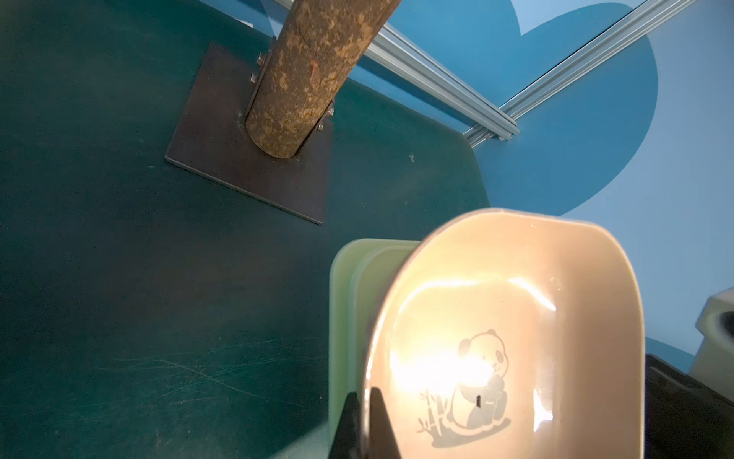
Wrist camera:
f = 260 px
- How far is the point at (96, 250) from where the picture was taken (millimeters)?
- 160 mm.
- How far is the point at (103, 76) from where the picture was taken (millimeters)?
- 186 mm.
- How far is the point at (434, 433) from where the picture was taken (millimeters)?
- 129 mm.
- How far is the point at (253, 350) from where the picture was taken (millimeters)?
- 200 mm.
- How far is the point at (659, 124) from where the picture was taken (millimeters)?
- 441 mm.
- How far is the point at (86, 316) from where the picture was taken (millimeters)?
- 150 mm.
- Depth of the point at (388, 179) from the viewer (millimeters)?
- 370 mm.
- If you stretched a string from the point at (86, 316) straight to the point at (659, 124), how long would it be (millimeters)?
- 769 mm.
